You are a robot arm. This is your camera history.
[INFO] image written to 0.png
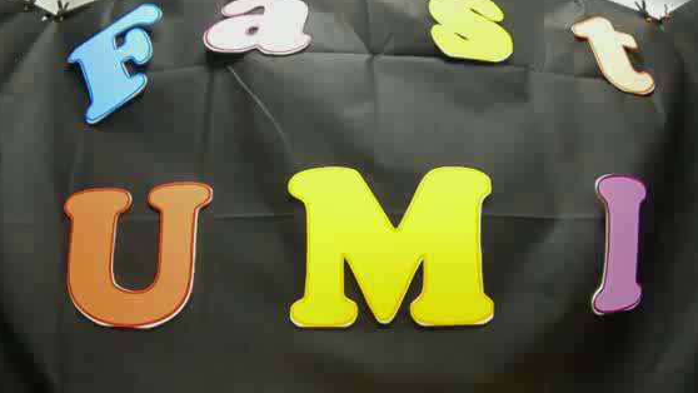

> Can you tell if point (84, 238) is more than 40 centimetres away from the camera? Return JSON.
{"value": true}
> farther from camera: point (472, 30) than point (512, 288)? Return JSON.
{"value": true}
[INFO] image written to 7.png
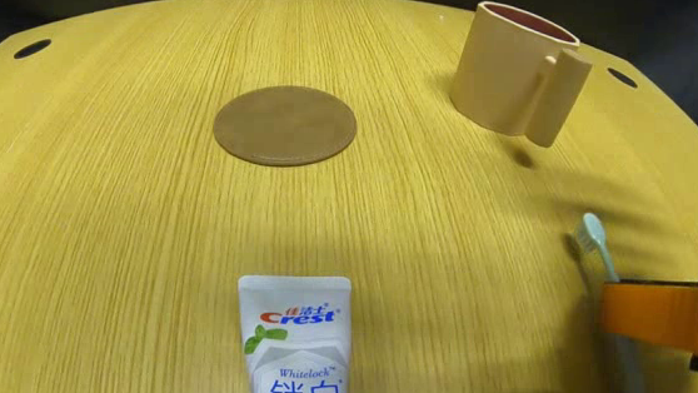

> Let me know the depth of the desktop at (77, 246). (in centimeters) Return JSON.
{"value_cm": 16.5}
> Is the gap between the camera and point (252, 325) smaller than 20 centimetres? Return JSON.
{"value": true}
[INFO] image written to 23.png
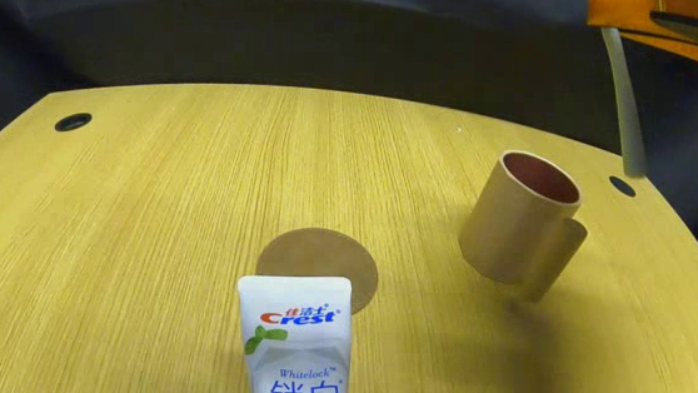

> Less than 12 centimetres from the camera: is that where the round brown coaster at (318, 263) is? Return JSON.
{"value": false}
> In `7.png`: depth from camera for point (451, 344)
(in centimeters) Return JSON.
{"value_cm": 15.3}
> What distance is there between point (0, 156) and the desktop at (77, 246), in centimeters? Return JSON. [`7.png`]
{"value_cm": 14.3}
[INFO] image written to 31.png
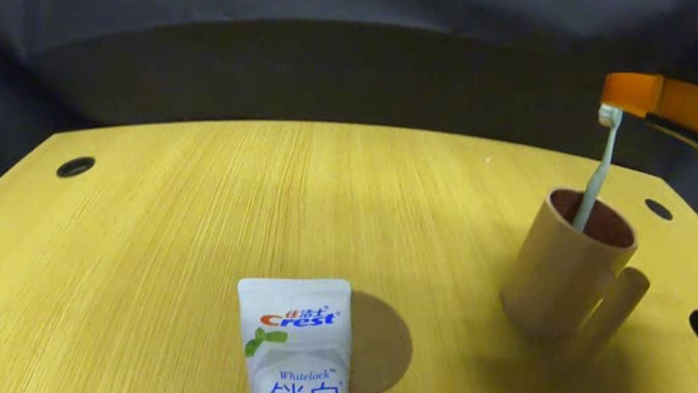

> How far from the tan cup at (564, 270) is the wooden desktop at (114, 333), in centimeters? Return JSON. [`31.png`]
{"value_cm": 30.1}
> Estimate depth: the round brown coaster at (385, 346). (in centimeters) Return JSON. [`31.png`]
{"value_cm": 22.9}
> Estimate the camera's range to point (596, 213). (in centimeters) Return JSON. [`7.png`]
{"value_cm": 23.1}
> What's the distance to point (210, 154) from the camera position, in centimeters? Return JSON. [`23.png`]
{"value_cm": 39.6}
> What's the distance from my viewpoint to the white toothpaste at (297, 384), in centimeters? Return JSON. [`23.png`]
{"value_cm": 11.3}
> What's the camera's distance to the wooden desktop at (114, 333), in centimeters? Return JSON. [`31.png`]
{"value_cm": 21.5}
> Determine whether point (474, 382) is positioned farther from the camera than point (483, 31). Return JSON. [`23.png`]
{"value": false}
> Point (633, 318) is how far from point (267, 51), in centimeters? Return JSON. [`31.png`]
{"value_cm": 52.3}
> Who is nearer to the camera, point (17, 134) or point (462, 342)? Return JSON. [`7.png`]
{"value": "point (462, 342)"}
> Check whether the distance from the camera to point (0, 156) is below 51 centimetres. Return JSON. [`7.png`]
{"value": true}
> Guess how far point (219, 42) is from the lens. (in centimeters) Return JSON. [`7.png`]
{"value_cm": 33.7}
